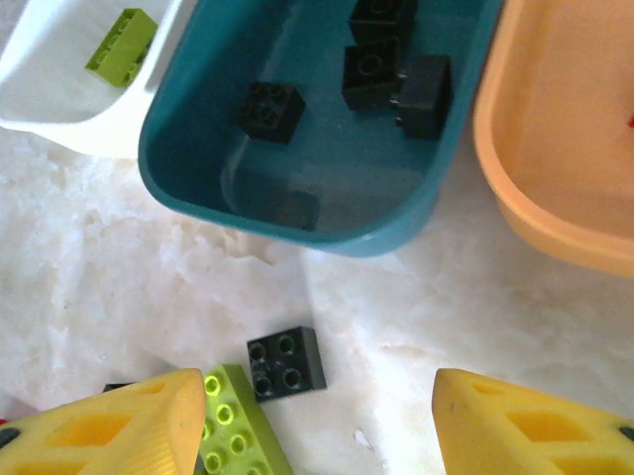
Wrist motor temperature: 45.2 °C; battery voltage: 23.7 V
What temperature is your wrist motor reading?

45.2 °C

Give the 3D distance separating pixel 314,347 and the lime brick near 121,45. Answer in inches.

11.2 in.

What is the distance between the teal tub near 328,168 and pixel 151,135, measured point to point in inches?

4.0 in.

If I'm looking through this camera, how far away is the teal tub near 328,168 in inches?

9.3 in.

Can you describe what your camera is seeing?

Toy building bricks lie on a pale, marbled surface and in plastic tubs, with my yellow gripper fingers reaching in from the bottom of the view.

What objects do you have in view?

Black and lime green toy bricks, a white tub, a teal tub, an orange tub and yellow gripper fingers.

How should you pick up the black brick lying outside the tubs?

Grip it gently by two opposite sides.

